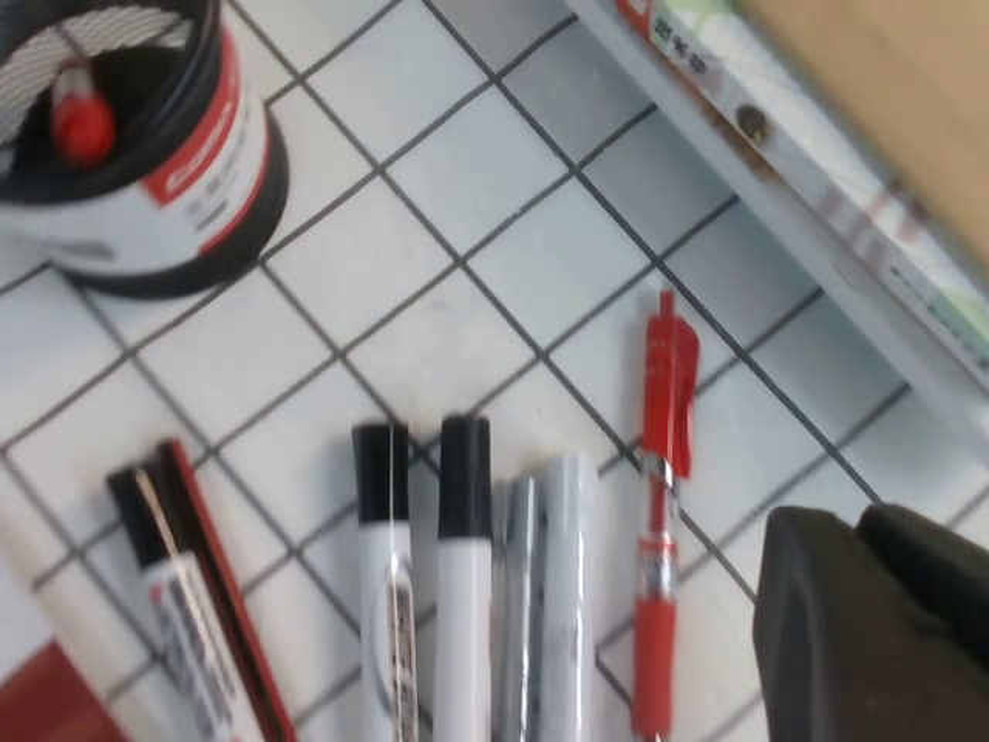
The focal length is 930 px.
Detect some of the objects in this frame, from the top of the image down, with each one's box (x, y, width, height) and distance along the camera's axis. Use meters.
- cardboard box: [647, 0, 342, 390]; 0.244 m
- black mesh pen holder: [0, 0, 287, 298]; 0.226 m
- cardboard box: [737, 0, 252, 275]; 0.241 m
- red pen: [51, 59, 66, 108]; 0.181 m
- red pen: [632, 291, 68, 451]; 0.280 m
- white pen: [433, 416, 58, 326]; 0.252 m
- white pen: [352, 424, 67, 318]; 0.255 m
- white pen: [538, 456, 60, 286]; 0.266 m

